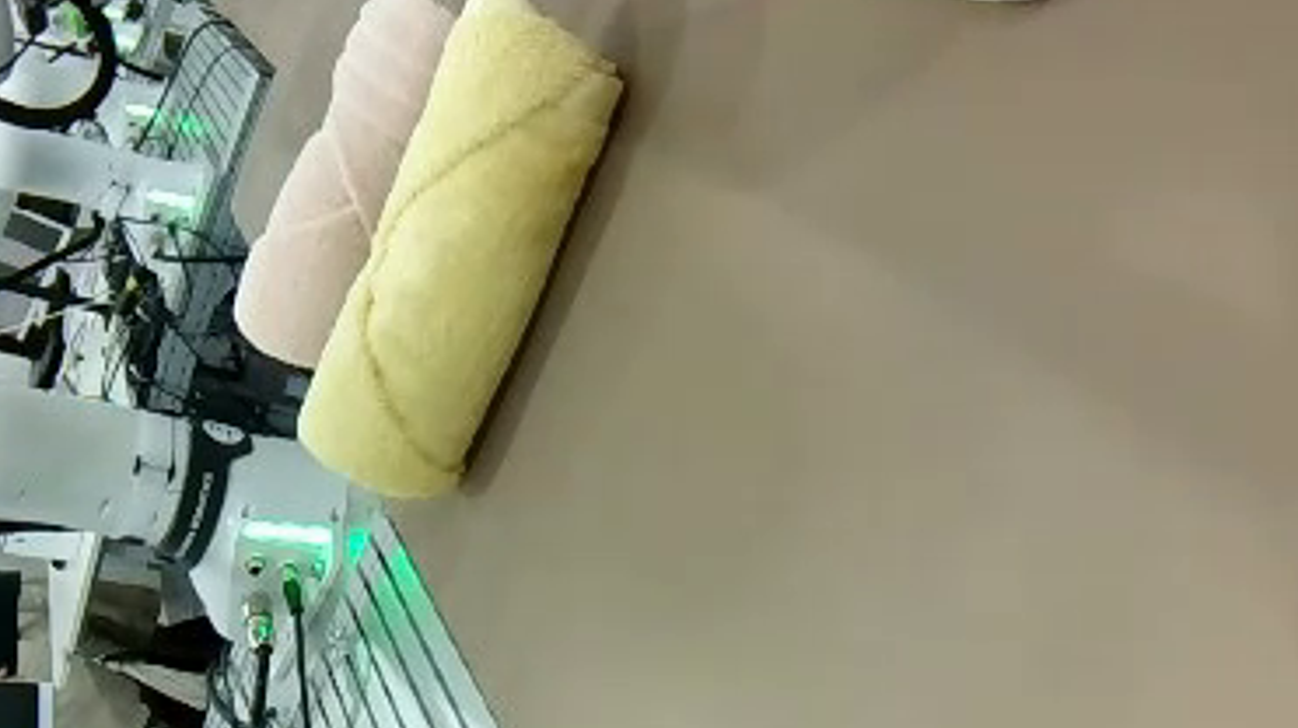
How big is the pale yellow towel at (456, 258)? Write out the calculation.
Real span ≈ 21.8 cm
Opposite edges: (363, 485), (554, 23)
Apparent span = √((554 − 363)² + (485 − 23)²) = 500 px
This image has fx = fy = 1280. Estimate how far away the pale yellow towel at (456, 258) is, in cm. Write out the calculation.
Distance = focal length × real span / apparent span = 1280 × 21.8 / 500 = 55.8 cm
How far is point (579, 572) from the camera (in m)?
0.482
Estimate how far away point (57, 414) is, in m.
0.987
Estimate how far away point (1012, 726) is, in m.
0.289
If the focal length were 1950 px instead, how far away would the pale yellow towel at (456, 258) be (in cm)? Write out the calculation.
Distance = focal length × real span / apparent span = 1950 × 21.8 / 500 = 85.0 cm
